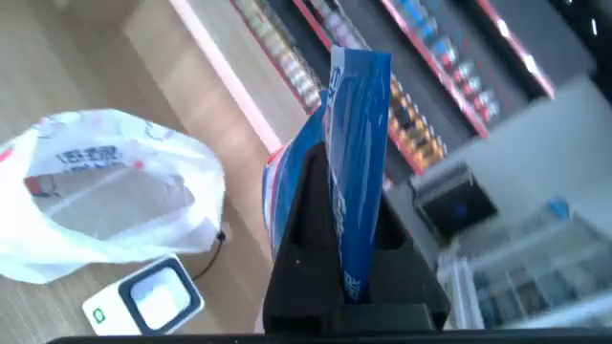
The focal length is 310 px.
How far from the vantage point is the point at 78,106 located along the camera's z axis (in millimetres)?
487

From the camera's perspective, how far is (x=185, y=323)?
434 millimetres

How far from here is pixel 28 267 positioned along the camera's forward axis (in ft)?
1.090

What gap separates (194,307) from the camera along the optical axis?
0.453 meters

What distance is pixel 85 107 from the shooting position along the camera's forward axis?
0.495 m
